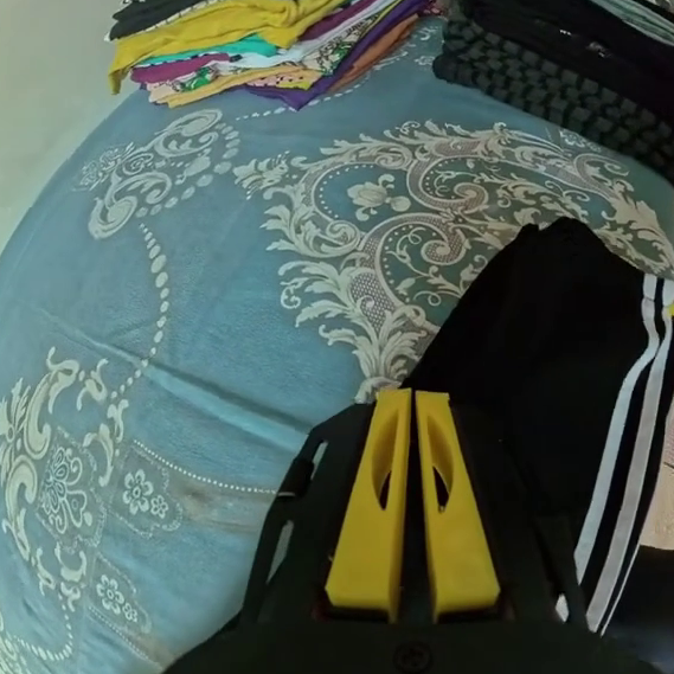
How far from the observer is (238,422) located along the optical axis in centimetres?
29.8

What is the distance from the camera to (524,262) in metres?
0.29

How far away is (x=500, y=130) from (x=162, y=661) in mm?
772

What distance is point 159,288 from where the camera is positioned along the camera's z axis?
380 millimetres

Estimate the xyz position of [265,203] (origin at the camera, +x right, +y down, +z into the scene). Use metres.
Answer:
(-0.089, -0.162, 0.396)

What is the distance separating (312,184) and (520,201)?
244 millimetres

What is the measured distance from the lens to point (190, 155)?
18.79 inches

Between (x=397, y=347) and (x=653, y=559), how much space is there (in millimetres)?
371

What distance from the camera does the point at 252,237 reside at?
1.238 feet

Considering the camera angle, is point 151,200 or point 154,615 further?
point 151,200

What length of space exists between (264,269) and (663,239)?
494 mm

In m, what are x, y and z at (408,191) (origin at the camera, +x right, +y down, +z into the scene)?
(0.074, -0.170, 0.367)

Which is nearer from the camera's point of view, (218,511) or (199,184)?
(218,511)

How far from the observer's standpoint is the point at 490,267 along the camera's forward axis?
301 millimetres

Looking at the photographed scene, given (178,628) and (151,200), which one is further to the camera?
(151,200)

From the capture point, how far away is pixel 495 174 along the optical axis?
0.36 meters

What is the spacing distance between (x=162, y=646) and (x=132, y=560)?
0.10 meters

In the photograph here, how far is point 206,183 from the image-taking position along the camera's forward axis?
0.44 metres

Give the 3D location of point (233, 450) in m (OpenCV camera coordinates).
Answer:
(-0.097, 0.098, 0.289)

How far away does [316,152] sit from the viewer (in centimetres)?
41.9
